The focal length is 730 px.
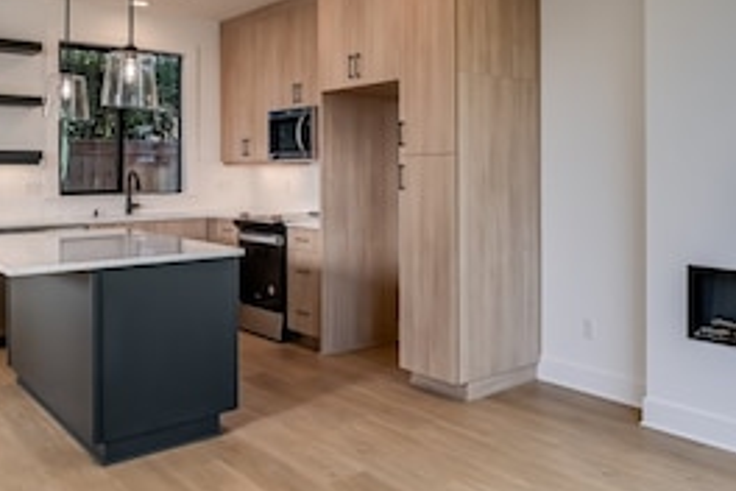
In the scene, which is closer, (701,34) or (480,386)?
(701,34)

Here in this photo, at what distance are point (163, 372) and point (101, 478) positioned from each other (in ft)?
1.62

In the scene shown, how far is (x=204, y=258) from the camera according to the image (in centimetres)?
379

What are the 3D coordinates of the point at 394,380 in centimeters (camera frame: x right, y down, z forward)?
(21, 81, 468)

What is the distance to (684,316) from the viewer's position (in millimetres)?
3322

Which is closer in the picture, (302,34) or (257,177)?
(302,34)

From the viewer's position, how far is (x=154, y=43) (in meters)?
7.05

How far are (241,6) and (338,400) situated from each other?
12.7 feet

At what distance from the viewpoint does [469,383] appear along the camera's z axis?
4190 millimetres

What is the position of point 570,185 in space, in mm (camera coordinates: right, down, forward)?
(1214, -360, 4197)

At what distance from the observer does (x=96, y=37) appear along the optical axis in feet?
22.4

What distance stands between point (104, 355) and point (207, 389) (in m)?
0.50

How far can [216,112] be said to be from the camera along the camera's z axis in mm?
7402

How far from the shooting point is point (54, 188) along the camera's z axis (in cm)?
685

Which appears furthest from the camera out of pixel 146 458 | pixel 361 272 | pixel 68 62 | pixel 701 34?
pixel 68 62

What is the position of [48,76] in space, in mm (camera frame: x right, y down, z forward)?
(-2548, -1451, 6750)

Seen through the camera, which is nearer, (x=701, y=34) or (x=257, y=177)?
(x=701, y=34)

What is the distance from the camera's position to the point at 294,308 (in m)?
5.73

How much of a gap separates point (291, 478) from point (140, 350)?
950 millimetres

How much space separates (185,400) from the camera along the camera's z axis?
384cm

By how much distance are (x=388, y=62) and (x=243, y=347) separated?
2.46 metres

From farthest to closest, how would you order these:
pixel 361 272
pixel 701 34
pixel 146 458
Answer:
pixel 361 272 > pixel 146 458 > pixel 701 34

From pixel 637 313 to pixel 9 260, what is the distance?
2992 millimetres
